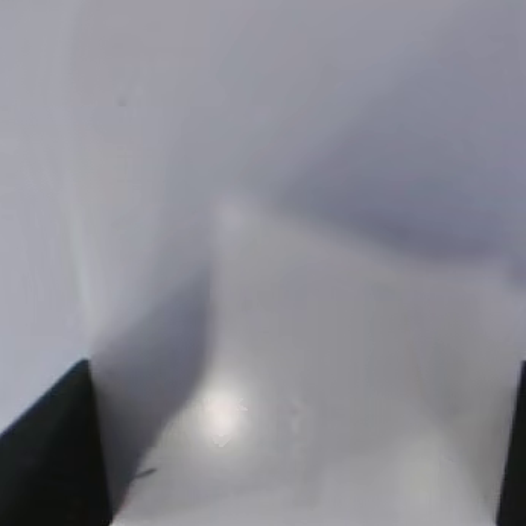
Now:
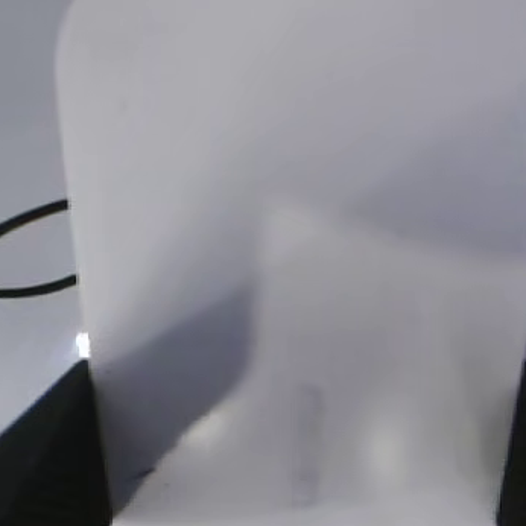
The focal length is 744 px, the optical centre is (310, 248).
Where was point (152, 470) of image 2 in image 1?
moved
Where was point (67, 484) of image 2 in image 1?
on the gripper
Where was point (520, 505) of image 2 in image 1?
on the gripper
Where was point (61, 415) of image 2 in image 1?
on the gripper
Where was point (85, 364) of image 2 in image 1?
on the gripper
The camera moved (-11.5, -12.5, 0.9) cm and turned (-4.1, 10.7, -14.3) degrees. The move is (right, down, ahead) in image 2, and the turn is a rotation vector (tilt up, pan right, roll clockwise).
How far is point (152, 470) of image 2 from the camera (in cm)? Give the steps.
In image 1: it moved, so can't triangulate
Estimated depth: about 11.1 cm
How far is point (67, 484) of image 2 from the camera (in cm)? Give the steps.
In image 1: it moves with the camera, so can't triangulate
Estimated depth: about 9.3 cm
